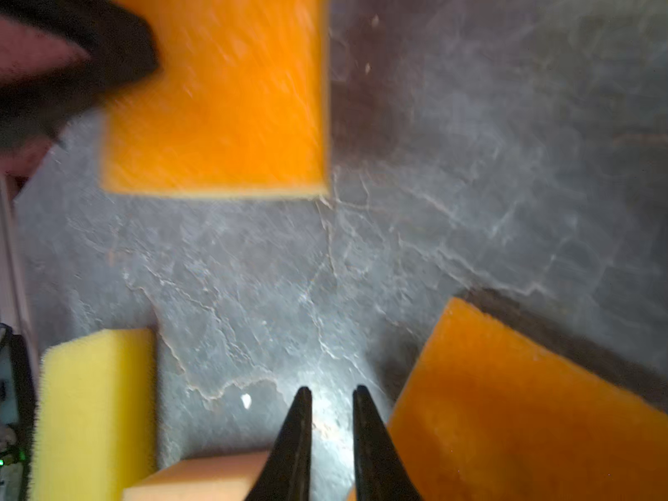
depth margin point (177, 320) over point (471, 442): 0.083 meters
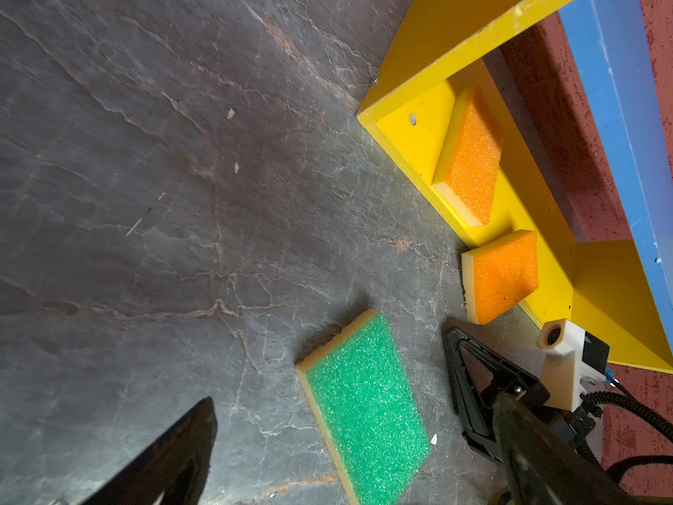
depth margin point (390, 81) over point (244, 487): 0.041 meters
